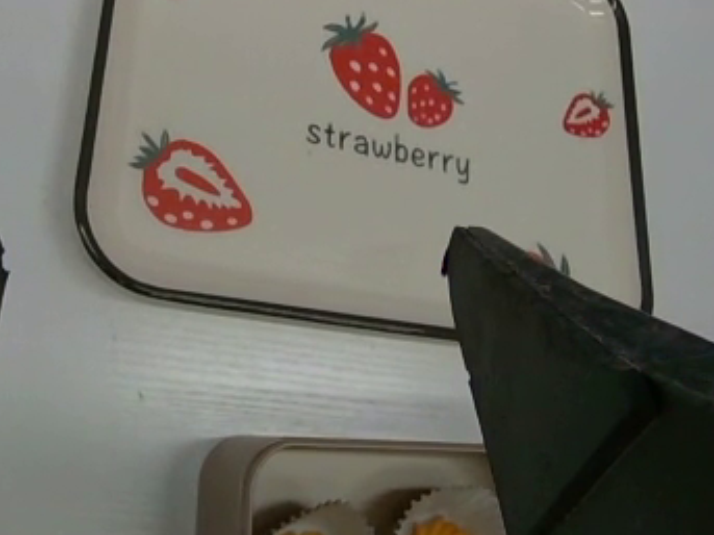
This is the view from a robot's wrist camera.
1. How far left or right should I steer the arm to line up with the strawberry-print tray at pixel <344, 73>? In mm, please.
I'd say 58 millimeters right.
2. Along the approach vector, what's the offset from the TCP to the strawberry-print tray at pixel <344, 73>? In mm, please.
I'd say 248 millimeters.
